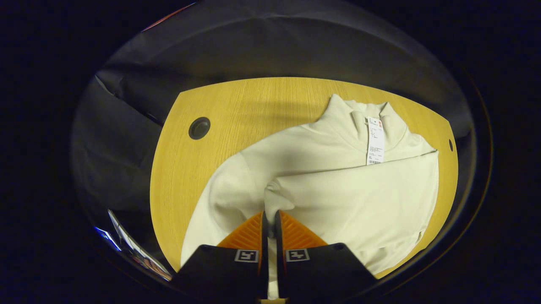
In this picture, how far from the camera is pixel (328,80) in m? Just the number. 0.258
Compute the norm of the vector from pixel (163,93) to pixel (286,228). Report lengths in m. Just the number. 0.533
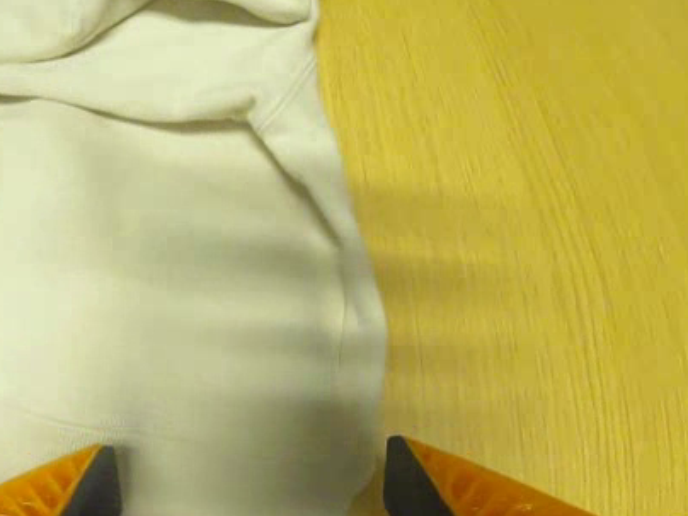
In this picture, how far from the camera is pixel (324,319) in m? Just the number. 0.192
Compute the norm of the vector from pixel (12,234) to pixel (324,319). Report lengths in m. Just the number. 0.118
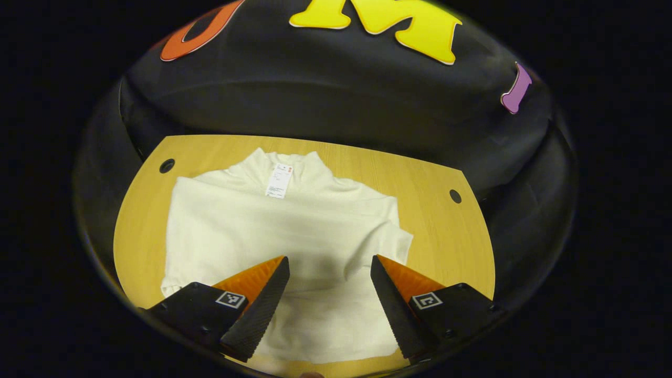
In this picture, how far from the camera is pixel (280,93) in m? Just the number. 0.299
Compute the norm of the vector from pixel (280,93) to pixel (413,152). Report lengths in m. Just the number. 0.420
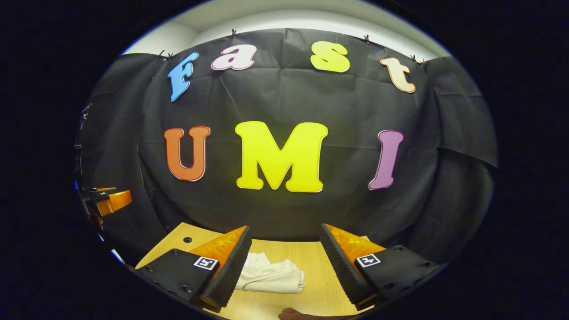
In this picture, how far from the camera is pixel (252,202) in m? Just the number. 0.617
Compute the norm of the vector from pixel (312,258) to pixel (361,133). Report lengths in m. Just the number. 0.687
